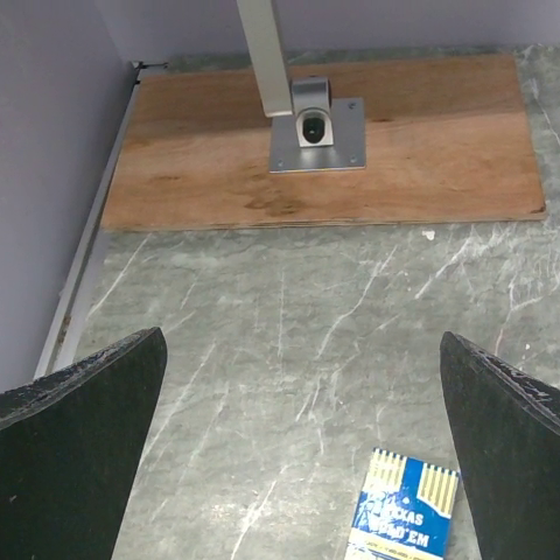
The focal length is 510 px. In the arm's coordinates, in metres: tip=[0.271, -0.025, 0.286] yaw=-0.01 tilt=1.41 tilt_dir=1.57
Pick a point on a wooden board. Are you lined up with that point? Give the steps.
Wooden board: pixel (450, 172)
Spot straight below the gripper: (340, 484)
Offset right in the picture ≈ 0.114 m
Offset up in the picture ≈ 0.289 m
Picture right, in the arm's axes = (cos(yaw), sin(yaw)) = (cos(-0.01), sin(-0.01)) = (1.000, -0.010)
Picture up, in the arm's axes = (-sin(yaw), cos(yaw)) = (0.010, 1.000)
Move = offset right × picture right + offset up × picture up = 0.114 × (1.000, -0.010) + 0.289 × (0.010, 1.000) = (0.117, 0.288) m
New position = tip + move = (0.271, -0.025) + (0.117, 0.288) = (0.388, 0.263) m
Distance to move = √(0.117² + 0.288²) = 0.311 m
Lined up (within 0.02 m)? 0.311 ≥ 0.02, so no
